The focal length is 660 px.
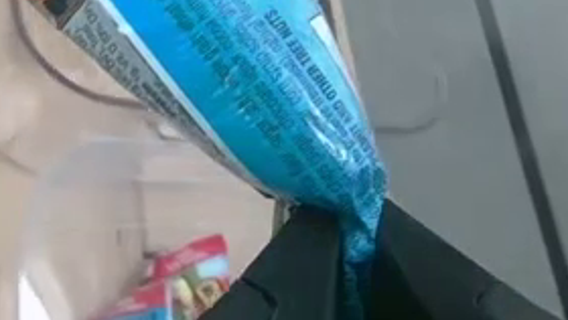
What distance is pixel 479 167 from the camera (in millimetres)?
1821

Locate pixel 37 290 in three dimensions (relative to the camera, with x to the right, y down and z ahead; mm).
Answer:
(-97, 51, 263)

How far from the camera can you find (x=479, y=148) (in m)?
1.85

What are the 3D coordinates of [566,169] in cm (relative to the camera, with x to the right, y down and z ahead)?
(87.5, 2.6, 204.6)

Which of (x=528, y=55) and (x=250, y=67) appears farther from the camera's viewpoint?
(x=528, y=55)

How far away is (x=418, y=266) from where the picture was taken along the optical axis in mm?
81

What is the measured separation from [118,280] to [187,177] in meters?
0.06

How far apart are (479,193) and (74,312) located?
1632 mm

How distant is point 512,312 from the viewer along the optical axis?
0.07m

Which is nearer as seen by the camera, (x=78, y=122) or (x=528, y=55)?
(x=78, y=122)

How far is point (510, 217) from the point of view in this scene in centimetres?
181.8

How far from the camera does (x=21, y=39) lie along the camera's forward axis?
0.958 feet

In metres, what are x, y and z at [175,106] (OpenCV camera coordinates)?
(-0.015, -0.008, 0.094)

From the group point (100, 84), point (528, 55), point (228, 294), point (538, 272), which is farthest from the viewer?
point (528, 55)

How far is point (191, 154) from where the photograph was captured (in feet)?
1.05

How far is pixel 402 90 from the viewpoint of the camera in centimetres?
175.9

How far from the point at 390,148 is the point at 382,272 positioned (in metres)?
1.59

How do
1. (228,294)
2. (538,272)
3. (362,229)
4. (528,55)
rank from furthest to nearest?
(528,55), (538,272), (362,229), (228,294)

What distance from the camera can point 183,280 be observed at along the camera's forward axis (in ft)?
0.89

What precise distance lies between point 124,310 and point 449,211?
4.979 ft

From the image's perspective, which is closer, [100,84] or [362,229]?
[362,229]

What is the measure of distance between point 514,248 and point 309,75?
181.1 cm

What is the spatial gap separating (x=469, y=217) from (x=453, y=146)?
7.77 inches
